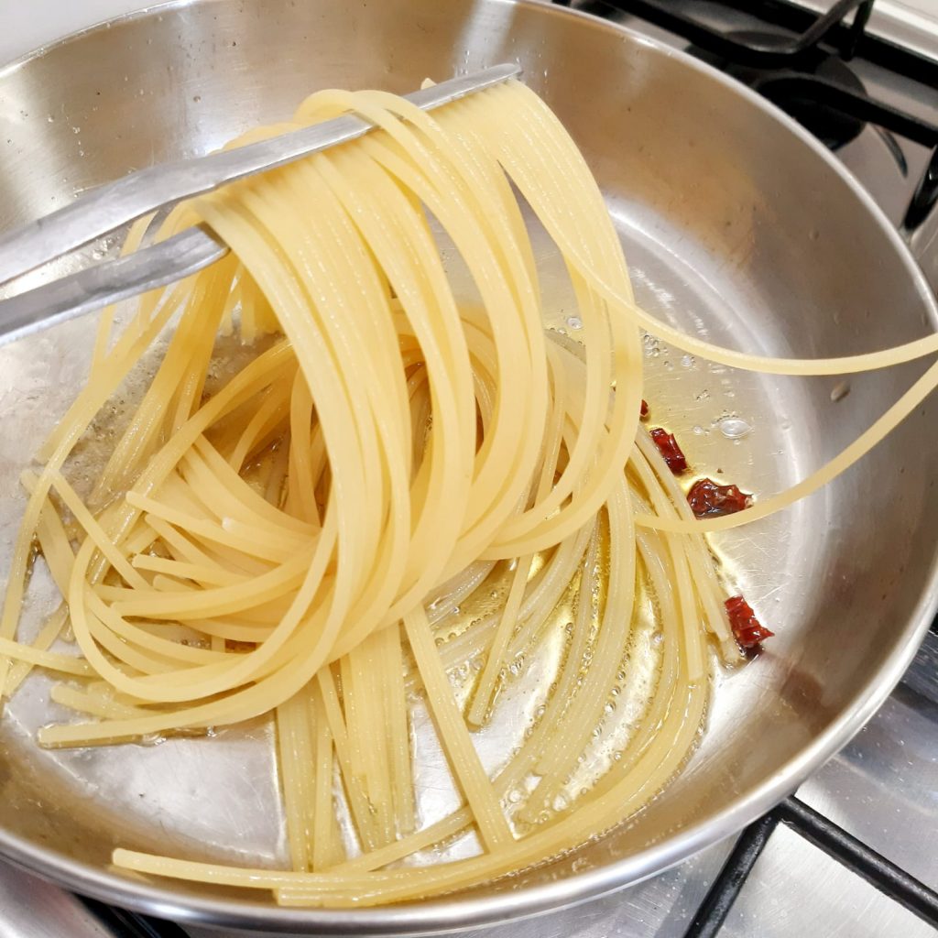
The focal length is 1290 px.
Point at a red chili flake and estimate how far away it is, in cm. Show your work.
Pixel: (715, 499)
Opposite edges: (688, 496), (751, 501)
Apparent size = √((751 - 688)² + (501 - 496)²) = 63 px
Actual size ≈ 1.4 cm
Depth = focal length · actual size / apparent size = 1290 · 1.4 / 63 = 28.7 cm
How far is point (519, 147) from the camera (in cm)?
25.1
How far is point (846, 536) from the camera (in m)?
0.278
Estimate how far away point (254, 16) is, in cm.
31.4
